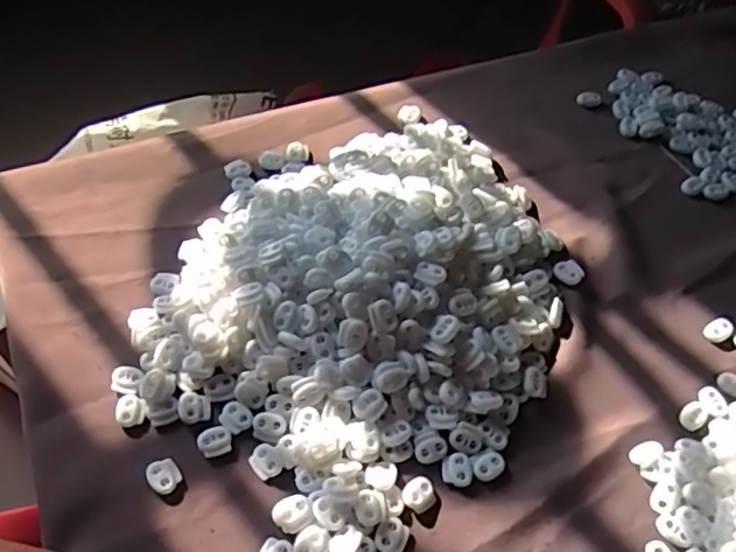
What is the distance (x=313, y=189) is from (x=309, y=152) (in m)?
0.066

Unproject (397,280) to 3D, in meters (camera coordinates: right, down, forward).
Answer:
(0.020, 0.003, 0.463)

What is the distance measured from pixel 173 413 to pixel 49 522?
0.324ft

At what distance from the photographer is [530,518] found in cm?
41.8

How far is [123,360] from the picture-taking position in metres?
0.454

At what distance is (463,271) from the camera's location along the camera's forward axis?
0.483 meters

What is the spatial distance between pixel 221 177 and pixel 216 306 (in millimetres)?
144

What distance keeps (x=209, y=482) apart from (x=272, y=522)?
49 millimetres

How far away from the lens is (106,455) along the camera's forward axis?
41.9 cm

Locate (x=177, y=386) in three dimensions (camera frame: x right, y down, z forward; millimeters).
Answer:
(-131, 76, 446)

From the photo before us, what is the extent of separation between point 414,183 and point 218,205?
0.160 meters

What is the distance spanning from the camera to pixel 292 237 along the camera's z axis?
0.485 metres

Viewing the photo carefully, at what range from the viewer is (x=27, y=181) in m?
0.542

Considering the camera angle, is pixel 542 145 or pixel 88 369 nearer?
pixel 88 369

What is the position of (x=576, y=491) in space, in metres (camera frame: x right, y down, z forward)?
(0.135, 0.140, 0.431)

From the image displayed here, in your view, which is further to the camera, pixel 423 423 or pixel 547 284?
pixel 547 284

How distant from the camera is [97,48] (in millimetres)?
1068

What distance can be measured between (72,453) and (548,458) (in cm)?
31.5

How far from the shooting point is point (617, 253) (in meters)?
0.546

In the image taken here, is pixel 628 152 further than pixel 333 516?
Yes

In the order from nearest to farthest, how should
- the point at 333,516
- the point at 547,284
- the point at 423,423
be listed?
the point at 333,516
the point at 423,423
the point at 547,284

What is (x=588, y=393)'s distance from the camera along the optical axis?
0.472m

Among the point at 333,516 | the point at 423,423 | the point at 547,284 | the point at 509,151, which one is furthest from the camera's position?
the point at 509,151
